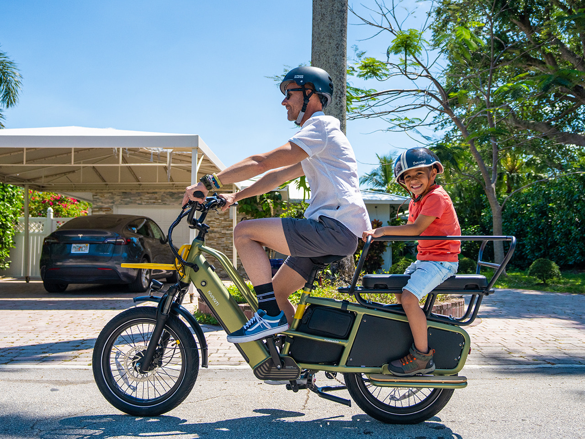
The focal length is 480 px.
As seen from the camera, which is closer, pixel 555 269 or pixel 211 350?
pixel 211 350

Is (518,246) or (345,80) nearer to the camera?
(345,80)

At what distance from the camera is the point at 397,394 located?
10.1ft

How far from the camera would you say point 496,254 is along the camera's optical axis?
13578mm

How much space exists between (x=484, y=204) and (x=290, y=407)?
19.8 metres

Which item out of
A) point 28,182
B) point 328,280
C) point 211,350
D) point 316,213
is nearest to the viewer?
point 316,213

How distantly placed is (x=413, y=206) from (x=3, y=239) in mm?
12425

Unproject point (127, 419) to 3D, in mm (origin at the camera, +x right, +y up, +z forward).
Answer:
(-1027, -1244, 2994)

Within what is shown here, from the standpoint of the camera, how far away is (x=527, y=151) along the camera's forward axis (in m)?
13.1

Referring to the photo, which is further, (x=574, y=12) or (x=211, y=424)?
(x=574, y=12)

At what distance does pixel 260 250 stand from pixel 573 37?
1249cm

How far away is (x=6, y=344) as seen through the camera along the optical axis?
202 inches

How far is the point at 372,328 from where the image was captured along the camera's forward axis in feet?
9.70

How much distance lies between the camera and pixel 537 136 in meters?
12.3

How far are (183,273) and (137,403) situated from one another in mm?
866

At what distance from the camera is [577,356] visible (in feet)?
15.4

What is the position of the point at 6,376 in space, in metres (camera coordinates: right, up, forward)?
(-2.37, -1.30, 3.97)

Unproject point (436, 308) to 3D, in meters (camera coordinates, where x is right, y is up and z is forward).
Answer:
(1.87, -1.16, 6.24)

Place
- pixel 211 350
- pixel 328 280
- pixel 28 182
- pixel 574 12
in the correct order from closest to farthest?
pixel 211 350 < pixel 328 280 < pixel 574 12 < pixel 28 182

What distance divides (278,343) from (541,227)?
16.3m

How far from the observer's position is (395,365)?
9.45 ft

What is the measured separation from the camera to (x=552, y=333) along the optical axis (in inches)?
231

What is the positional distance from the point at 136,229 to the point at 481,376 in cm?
731
